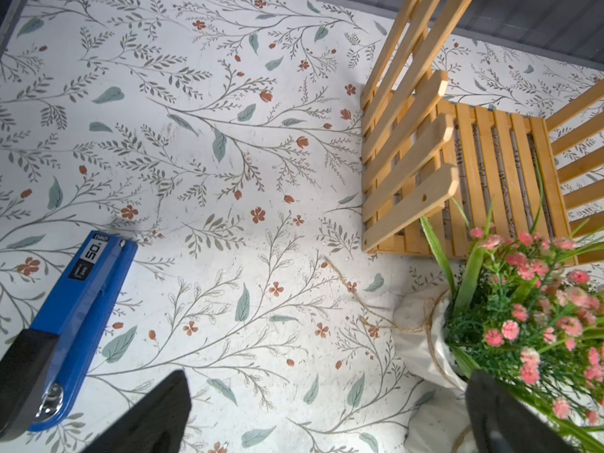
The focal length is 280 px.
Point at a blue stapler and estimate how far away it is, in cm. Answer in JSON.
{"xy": [27, 397], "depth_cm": 19.2}
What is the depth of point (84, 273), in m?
0.231
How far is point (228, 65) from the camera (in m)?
0.363
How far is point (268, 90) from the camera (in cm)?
36.6
